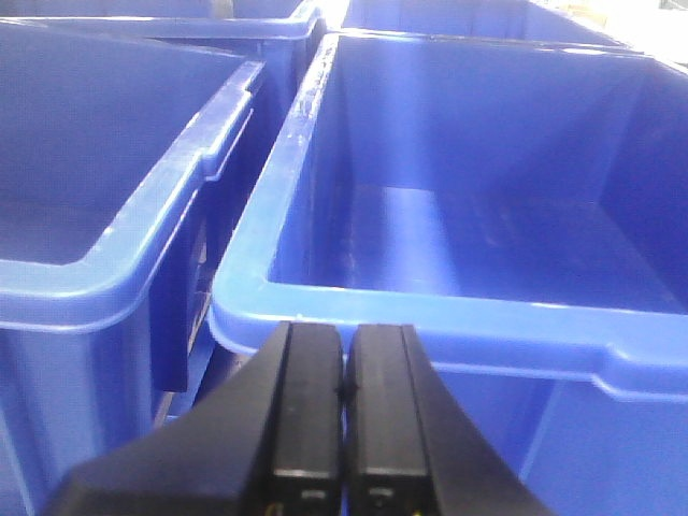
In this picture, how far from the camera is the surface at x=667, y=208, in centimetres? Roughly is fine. around 49cm
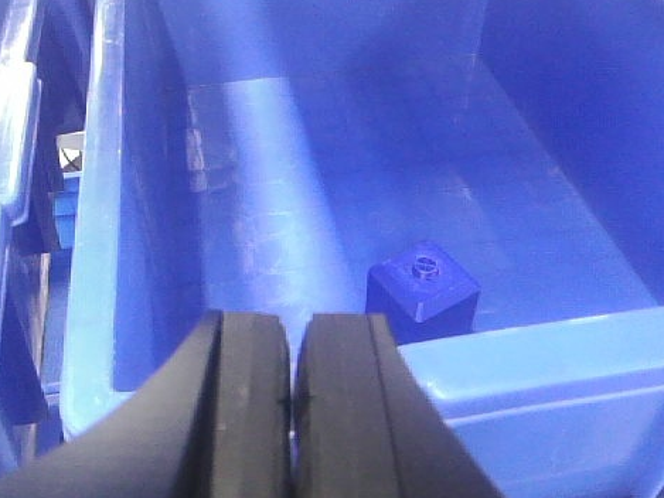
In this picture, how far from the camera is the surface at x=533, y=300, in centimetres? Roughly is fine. around 47cm
